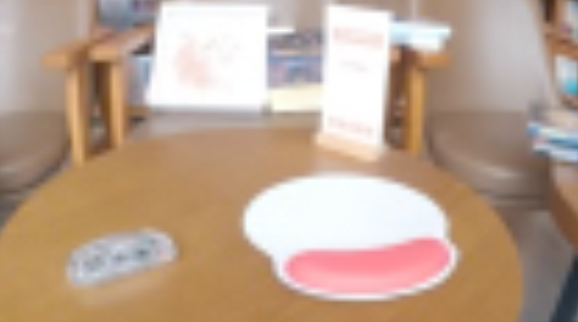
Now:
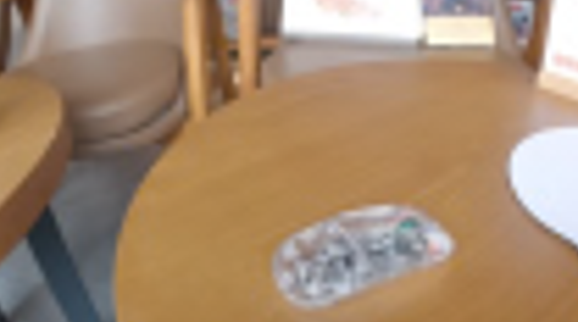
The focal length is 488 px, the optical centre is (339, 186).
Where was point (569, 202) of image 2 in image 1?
[284, 229]
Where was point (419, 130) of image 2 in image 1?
[197, 182]
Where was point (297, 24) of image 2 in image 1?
[162, 98]
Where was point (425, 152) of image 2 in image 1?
[192, 198]
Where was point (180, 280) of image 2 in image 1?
[16, 273]
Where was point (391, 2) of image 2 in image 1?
[241, 77]
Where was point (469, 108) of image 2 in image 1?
[246, 165]
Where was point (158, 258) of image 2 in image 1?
[7, 262]
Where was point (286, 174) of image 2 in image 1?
[94, 214]
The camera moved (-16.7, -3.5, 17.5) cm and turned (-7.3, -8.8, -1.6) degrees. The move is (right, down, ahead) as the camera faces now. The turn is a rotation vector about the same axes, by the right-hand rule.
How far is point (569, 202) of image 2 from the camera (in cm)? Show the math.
Same point in image 1: (284, 229)
Lens distortion: too large to triangulate
Estimated depth ≈ 36.9 cm
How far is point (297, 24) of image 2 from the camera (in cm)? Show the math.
Same point in image 1: (162, 98)
Lens distortion: too large to triangulate
Estimated depth ≈ 99.1 cm
